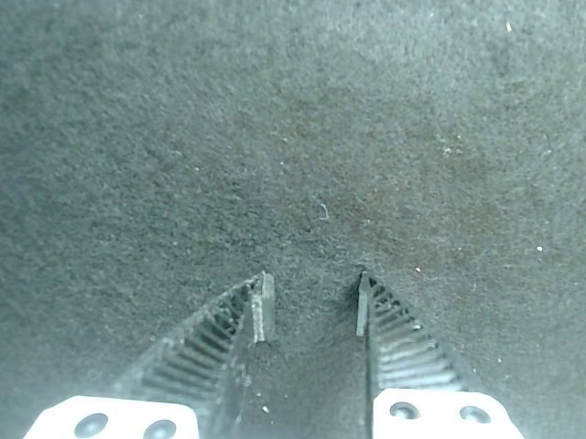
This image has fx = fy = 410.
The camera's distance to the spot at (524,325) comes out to 14 cm.
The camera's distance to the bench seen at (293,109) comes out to 13 cm.
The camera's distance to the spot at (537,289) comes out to 14 cm.
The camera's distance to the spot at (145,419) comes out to 8 cm.
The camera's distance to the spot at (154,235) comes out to 13 cm.
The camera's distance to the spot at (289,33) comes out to 13 cm.
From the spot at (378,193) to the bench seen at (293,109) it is 4 cm.
